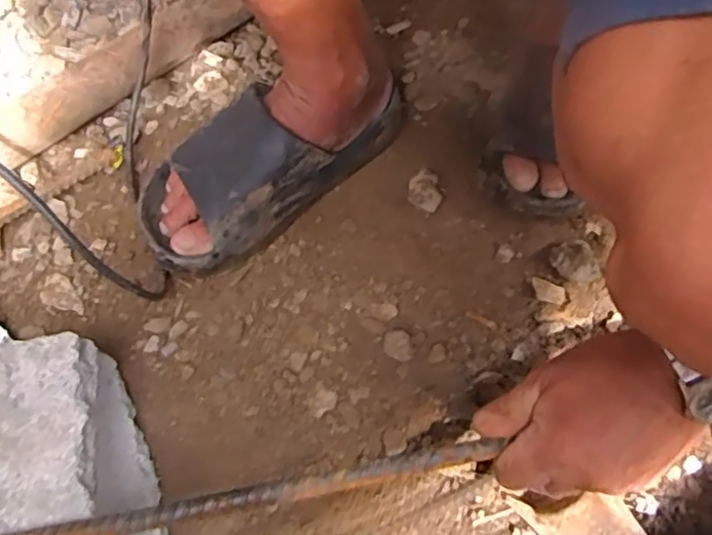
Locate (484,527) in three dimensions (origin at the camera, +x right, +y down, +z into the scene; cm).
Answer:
(8.7, 17.9, 43.6)

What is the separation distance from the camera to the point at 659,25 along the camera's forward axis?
248 mm

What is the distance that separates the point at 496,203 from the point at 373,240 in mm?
114

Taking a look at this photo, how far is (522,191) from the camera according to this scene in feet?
1.843

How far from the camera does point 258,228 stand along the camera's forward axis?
0.512 m

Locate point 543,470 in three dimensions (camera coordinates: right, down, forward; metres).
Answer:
(0.099, 0.109, 0.345)

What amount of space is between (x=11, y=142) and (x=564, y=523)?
1.678 feet

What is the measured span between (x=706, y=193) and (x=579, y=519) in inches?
10.27

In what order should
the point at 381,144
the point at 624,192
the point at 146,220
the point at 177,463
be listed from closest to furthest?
the point at 624,192
the point at 177,463
the point at 146,220
the point at 381,144

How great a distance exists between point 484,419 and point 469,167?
29.2cm

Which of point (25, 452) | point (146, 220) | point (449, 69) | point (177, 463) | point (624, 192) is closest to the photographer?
point (624, 192)

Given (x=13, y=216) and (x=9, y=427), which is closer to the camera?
(x=9, y=427)

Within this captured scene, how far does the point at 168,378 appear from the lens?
1.575 ft

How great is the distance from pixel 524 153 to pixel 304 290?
0.728 ft

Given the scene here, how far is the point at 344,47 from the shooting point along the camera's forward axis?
47.5 cm

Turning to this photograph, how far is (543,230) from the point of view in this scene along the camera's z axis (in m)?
0.565

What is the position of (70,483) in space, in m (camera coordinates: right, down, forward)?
(-0.164, 0.125, 0.343)

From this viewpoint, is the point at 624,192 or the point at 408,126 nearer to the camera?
the point at 624,192

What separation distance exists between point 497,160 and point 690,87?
1.146ft

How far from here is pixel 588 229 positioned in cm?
57.4

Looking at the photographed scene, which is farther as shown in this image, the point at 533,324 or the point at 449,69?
the point at 449,69

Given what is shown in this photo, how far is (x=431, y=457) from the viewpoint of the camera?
356 mm

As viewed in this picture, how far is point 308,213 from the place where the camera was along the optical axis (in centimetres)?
55.7
